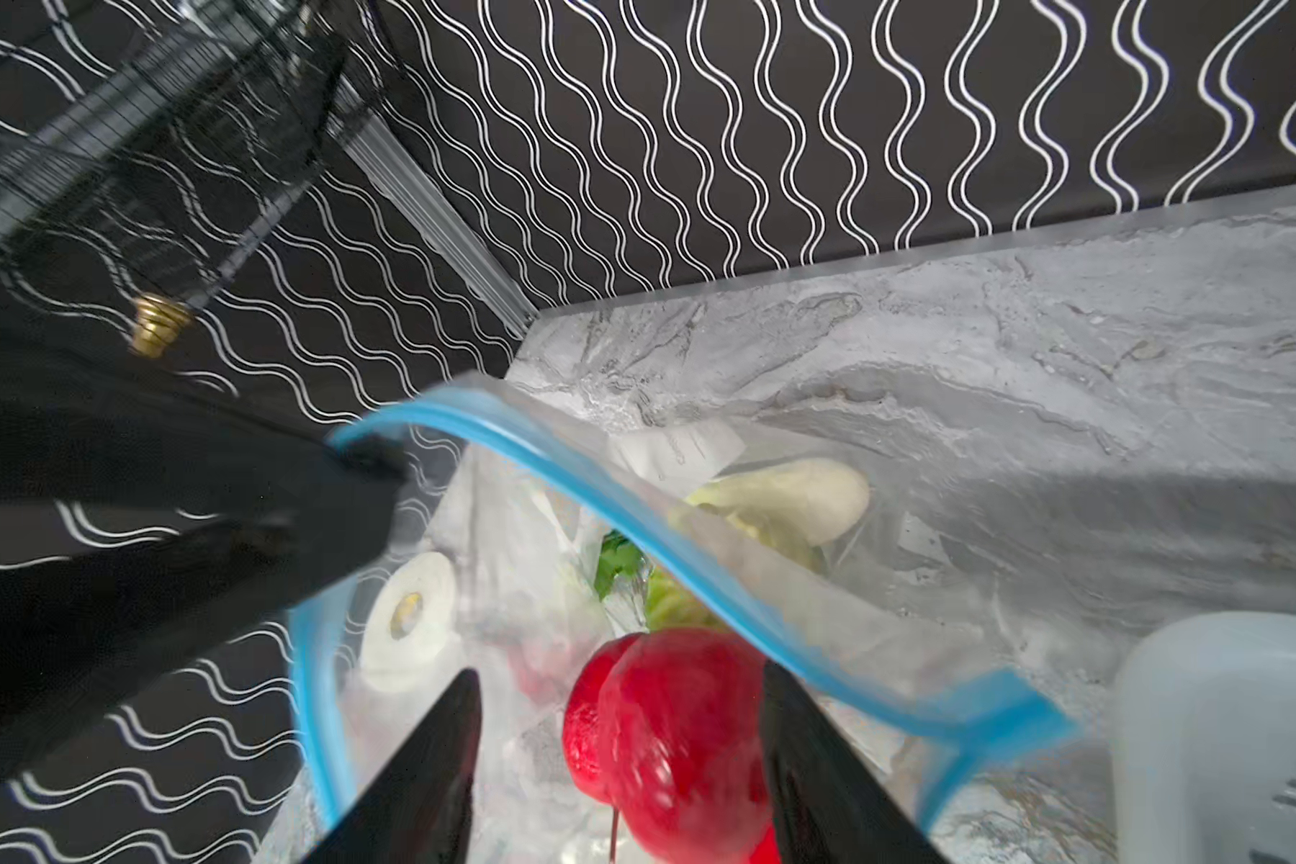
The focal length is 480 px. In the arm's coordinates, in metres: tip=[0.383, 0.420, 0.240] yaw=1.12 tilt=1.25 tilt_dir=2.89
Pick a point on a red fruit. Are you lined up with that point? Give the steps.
Red fruit: pixel (680, 691)
Where the gripper would land if lowered vertically: (704, 737)
Error right in the picture: about -0.005 m
Error up in the picture: about 0.010 m
Picture right, in the arm's axes = (cos(yaw), sin(yaw)) = (cos(1.12), sin(1.12)) = (0.436, 0.900)
Picture up, in the arm's axes = (-sin(yaw), cos(yaw)) = (-0.900, 0.436)
Move = error right * picture right + error up * picture up = -0.005 * (0.436, 0.900) + 0.010 * (-0.900, 0.436) = (-0.011, 0.000) m
Target = tip + move = (0.383, 0.420) + (-0.011, 0.000) = (0.372, 0.420) m
Length of the move = sqrt((-0.011)^2 + 0.000^2) = 0.011 m
Lined up (within 0.02 m)? 0.011 < 0.02, so yes
